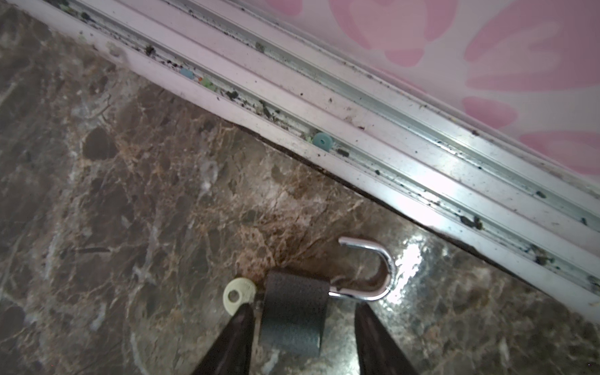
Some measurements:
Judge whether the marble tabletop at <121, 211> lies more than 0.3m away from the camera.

No.

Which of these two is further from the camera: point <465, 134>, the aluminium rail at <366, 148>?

Point <465, 134>.

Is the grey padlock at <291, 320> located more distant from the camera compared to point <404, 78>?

No.

